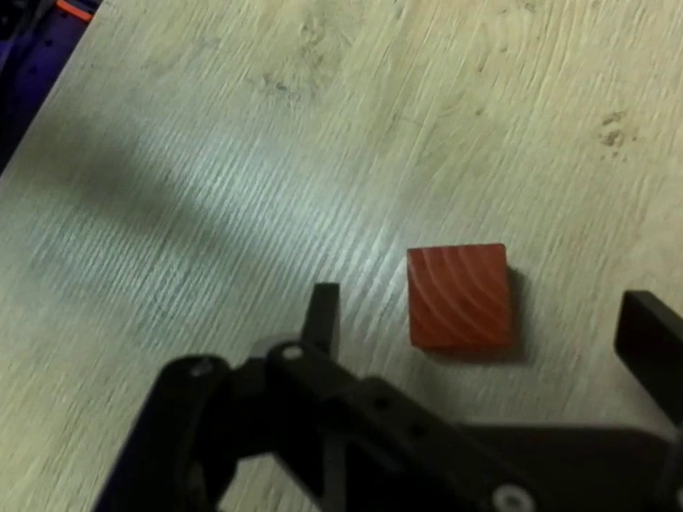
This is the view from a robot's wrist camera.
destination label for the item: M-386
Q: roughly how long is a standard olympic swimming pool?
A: 50 metres
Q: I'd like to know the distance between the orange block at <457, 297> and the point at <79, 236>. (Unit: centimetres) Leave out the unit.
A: 20.6
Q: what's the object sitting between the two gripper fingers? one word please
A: block
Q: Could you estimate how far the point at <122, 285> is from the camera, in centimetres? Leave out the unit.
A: 27.9
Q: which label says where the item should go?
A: it should go to M-386.
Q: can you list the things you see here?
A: a red block, a black gripper and a wood-grain surface
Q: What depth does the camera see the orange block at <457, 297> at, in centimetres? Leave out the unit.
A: 21.0
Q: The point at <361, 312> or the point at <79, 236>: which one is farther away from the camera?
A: point at <79, 236>
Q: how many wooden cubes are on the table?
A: just one
